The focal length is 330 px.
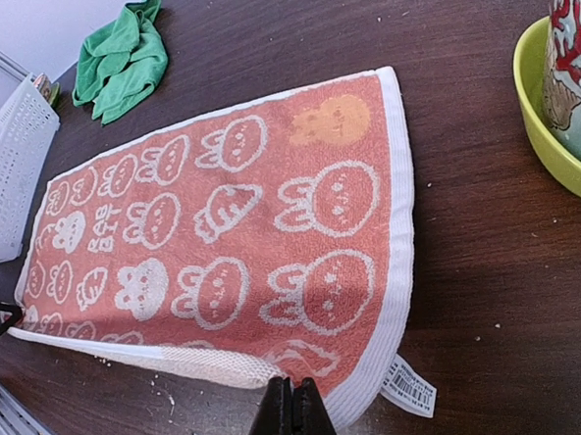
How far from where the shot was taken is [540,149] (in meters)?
0.125

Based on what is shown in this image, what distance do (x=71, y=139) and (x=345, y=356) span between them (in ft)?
1.667

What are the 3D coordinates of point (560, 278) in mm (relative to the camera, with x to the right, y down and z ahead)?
(135, 31, 126)

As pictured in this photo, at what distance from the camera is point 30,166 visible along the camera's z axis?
429 mm

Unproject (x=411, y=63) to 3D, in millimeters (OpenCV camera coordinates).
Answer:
(87, -110, 209)

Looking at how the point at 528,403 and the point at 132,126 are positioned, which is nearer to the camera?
the point at 528,403

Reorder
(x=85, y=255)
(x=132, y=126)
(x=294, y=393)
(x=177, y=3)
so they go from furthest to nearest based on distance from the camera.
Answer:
(x=177, y=3), (x=132, y=126), (x=85, y=255), (x=294, y=393)

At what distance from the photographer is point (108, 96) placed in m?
0.400

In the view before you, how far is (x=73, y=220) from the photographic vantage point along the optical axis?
0.331m

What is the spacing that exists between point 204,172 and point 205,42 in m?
0.196

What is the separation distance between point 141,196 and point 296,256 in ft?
0.552

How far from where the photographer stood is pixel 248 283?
20.2 cm

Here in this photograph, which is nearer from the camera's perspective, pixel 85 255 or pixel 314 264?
pixel 314 264

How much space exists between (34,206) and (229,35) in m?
0.401

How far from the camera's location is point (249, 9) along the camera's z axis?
1.092ft

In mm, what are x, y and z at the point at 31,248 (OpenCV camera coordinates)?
(-362, 44, 367)

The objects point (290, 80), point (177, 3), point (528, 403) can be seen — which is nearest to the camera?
point (528, 403)

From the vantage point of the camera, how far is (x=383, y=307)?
0.157 metres

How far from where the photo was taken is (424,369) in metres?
0.143

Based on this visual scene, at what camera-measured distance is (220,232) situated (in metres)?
0.226

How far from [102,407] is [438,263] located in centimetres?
28.6

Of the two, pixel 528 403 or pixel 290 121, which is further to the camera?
pixel 290 121

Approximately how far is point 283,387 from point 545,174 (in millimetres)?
170
